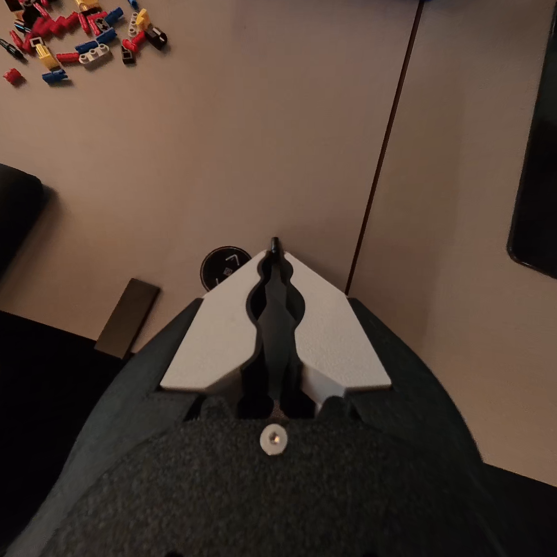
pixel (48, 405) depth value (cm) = 15.4
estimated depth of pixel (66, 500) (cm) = 4.5
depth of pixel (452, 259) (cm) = 16.4
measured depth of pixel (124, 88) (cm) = 17.4
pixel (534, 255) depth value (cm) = 16.8
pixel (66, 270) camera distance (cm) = 14.3
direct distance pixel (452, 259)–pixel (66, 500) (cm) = 20.9
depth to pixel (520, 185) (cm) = 18.1
